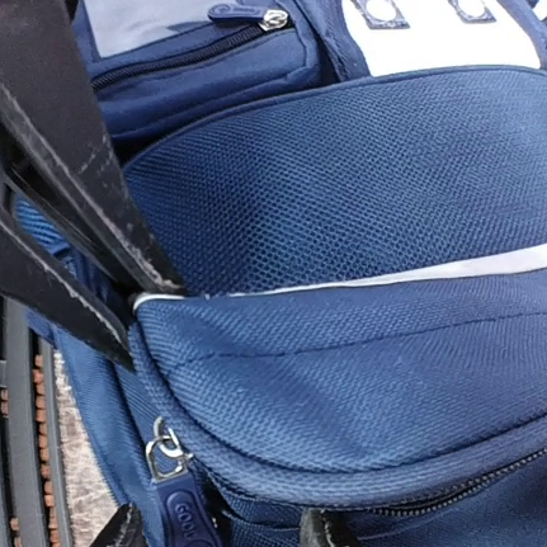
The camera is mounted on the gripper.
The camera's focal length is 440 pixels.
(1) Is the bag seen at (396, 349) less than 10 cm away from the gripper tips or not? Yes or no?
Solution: yes
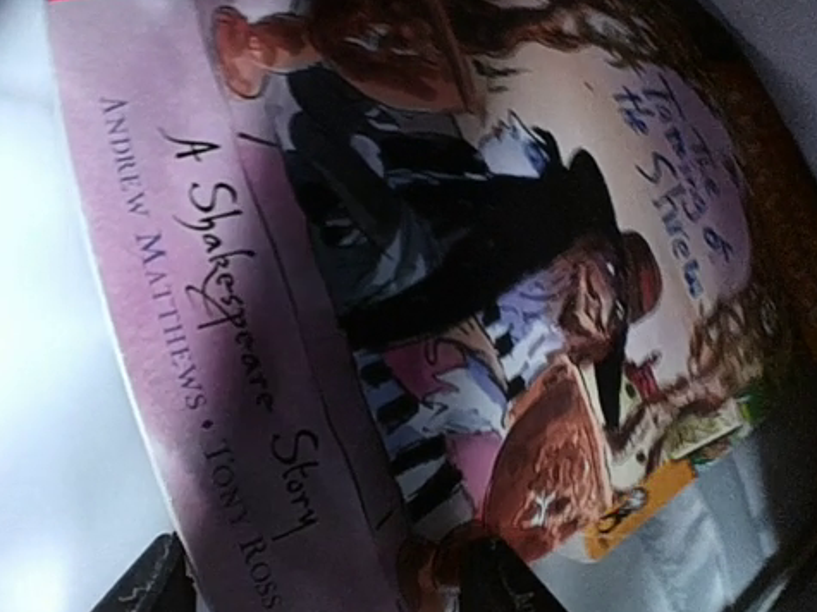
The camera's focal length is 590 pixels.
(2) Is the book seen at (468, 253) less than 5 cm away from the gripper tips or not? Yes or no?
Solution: no
